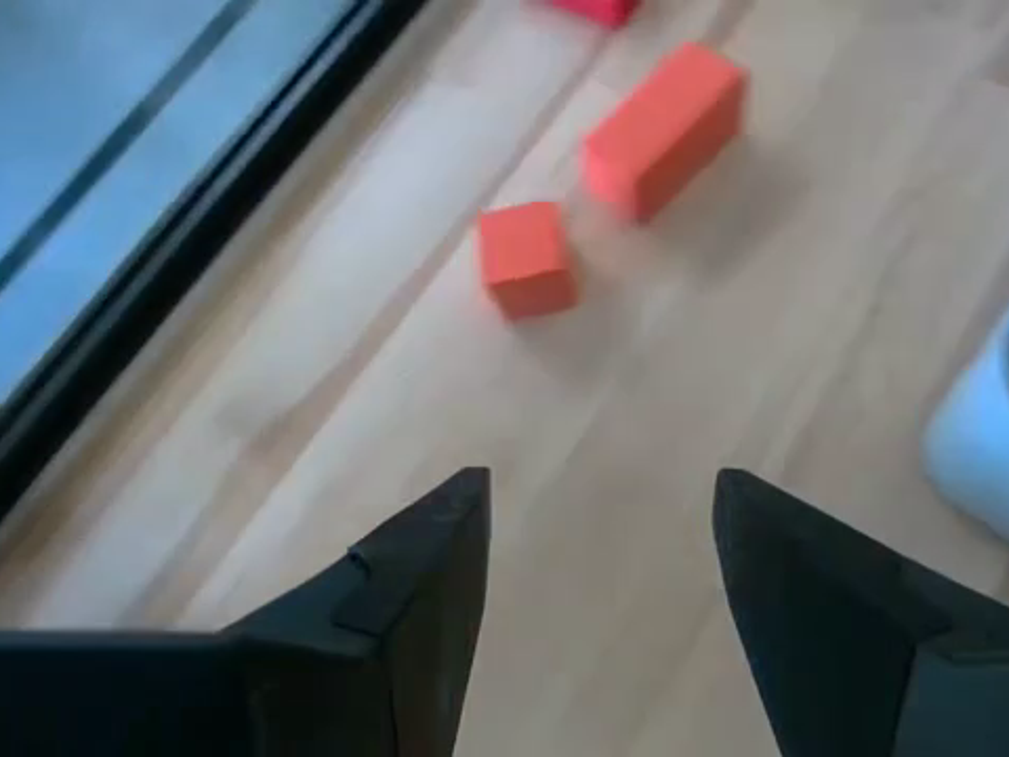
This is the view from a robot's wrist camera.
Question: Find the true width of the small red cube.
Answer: 0.032 m

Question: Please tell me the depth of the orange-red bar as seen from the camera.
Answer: 0.247 m

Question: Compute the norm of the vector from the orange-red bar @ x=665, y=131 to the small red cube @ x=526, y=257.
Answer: 0.070 m

